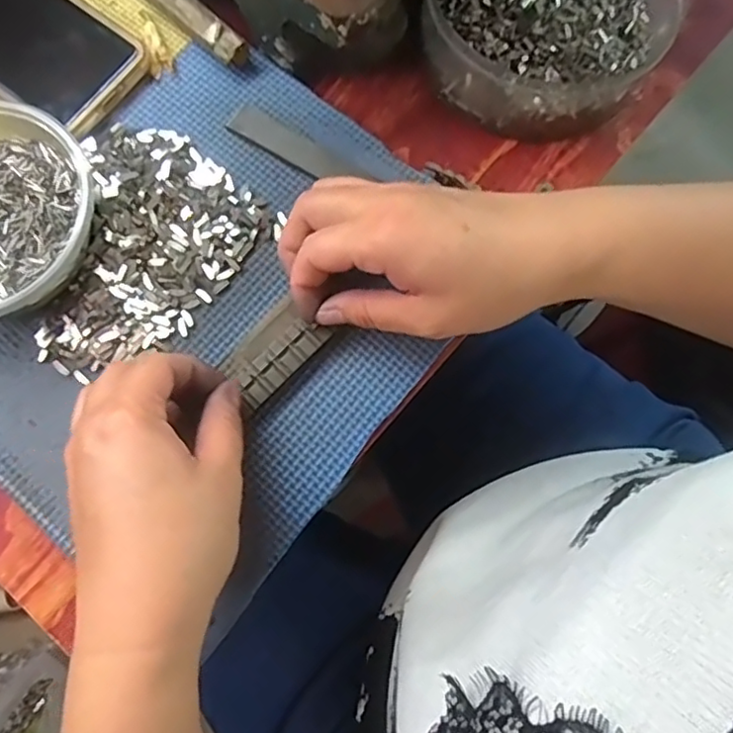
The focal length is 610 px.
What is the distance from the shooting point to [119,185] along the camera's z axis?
0.318 m

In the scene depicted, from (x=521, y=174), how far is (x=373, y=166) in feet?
0.288

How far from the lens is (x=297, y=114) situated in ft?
1.167

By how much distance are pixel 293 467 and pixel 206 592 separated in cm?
9.5

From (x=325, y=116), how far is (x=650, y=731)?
0.320 meters

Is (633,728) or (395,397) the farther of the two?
(395,397)

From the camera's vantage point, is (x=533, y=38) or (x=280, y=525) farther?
(x=533, y=38)

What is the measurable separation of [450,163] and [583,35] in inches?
3.96

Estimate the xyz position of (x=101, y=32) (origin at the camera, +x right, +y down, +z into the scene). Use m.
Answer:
(-0.155, -0.194, 0.342)

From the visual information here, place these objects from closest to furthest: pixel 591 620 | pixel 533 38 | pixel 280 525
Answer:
pixel 591 620, pixel 280 525, pixel 533 38

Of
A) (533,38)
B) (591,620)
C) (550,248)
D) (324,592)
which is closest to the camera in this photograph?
(591,620)

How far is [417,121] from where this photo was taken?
14.75 inches

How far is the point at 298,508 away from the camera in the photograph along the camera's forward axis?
11.83 inches

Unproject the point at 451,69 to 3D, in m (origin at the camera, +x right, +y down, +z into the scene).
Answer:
(0.047, -0.169, 0.360)

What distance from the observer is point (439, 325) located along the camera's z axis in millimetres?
284

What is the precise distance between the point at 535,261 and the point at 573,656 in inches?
5.86

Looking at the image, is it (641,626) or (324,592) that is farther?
(324,592)

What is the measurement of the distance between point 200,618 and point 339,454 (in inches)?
4.48

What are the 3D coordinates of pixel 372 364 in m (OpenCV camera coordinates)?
(0.002, -0.001, 0.325)

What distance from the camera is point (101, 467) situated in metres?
0.216

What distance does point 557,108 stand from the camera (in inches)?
13.92

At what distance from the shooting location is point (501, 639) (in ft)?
0.793

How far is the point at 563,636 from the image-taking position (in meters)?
0.212
